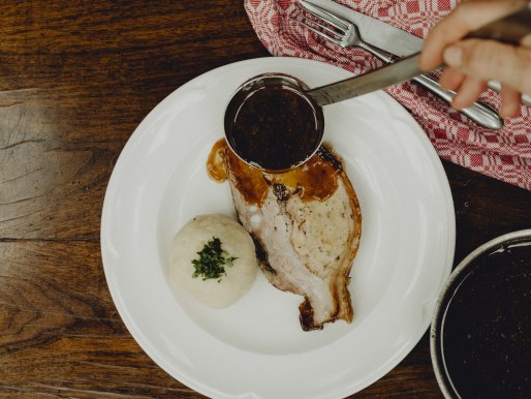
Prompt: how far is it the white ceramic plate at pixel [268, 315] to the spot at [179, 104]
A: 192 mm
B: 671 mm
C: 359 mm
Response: A

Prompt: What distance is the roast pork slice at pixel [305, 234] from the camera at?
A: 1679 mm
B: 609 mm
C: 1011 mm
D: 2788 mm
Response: B

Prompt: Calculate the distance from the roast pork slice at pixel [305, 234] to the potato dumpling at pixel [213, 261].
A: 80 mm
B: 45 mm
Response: A

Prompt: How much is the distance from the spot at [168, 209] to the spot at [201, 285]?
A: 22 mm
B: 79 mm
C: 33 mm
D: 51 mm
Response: B

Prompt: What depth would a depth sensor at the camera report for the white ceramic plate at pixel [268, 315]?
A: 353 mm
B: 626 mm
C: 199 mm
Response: B

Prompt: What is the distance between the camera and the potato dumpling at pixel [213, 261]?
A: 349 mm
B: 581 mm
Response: B

